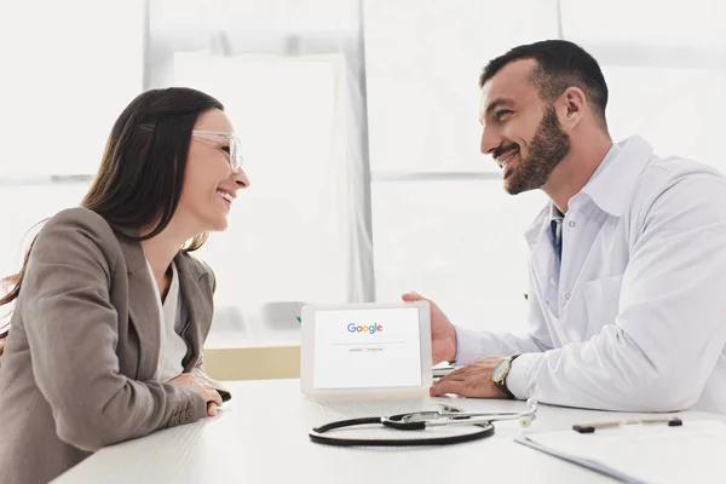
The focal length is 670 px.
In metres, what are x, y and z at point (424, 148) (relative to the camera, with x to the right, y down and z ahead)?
(0.26, -0.39, 2.81)

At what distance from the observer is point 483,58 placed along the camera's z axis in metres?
2.87

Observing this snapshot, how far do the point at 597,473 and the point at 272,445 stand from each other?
0.40 metres

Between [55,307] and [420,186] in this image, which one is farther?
[420,186]

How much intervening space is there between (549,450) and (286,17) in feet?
7.96

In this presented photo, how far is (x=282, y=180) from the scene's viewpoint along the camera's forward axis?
8.86ft

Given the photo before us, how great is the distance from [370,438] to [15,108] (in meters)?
2.42

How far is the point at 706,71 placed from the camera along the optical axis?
304cm

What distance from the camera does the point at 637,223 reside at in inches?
55.9

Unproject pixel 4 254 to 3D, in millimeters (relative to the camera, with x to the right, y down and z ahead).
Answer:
(-1366, 48, 2553)

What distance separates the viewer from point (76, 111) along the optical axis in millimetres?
2664

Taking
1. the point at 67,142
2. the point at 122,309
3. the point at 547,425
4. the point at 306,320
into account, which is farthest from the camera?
the point at 67,142

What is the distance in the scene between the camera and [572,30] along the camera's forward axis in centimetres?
299

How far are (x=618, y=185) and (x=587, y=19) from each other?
5.91 feet

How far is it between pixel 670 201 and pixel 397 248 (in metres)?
1.46

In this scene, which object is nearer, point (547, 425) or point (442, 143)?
point (547, 425)

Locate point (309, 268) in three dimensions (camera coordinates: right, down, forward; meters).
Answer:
(-0.22, 0.10, 2.68)

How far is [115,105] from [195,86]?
1.07 ft

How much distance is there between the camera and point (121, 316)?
1156 mm

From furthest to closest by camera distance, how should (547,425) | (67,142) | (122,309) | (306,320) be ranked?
(67,142) > (306,320) > (122,309) > (547,425)

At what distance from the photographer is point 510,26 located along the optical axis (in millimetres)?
2934

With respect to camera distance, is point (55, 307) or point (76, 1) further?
point (76, 1)

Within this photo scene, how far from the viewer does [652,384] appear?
3.69 feet
